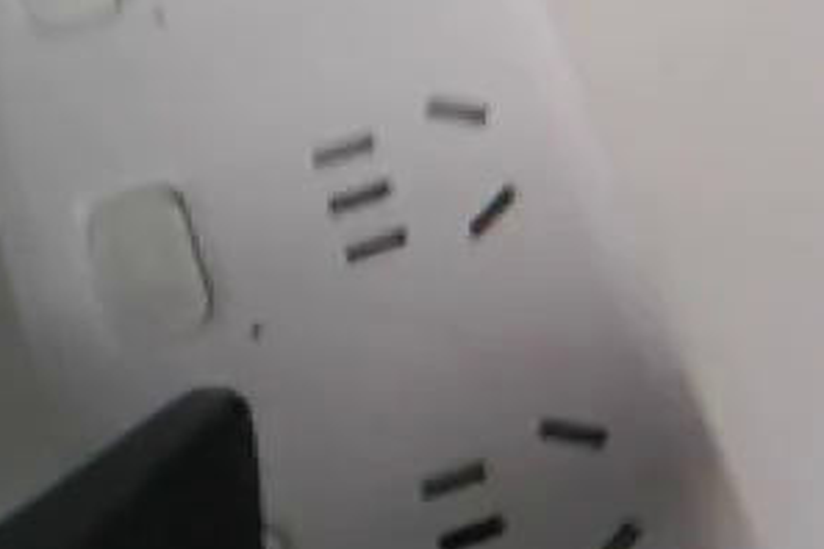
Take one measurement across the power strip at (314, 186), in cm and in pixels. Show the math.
Real span ≈ 6.9 cm
Opposite edges: (11, 277), (578, 108)
Apparent span = √((578 − 11)² + (277 − 108)²) = 592 px
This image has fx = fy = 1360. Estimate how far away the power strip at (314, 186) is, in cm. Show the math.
Distance = focal length × real span ÷ apparent span = 1360 × 6.9 ÷ 592 = 15.9 cm
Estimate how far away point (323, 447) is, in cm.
15.2
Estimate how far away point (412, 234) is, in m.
0.160
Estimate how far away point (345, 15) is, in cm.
16.8
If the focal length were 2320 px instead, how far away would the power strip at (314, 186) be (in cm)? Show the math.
Distance = focal length × real span ÷ apparent span = 2320 × 6.9 ÷ 592 = 27.0 cm
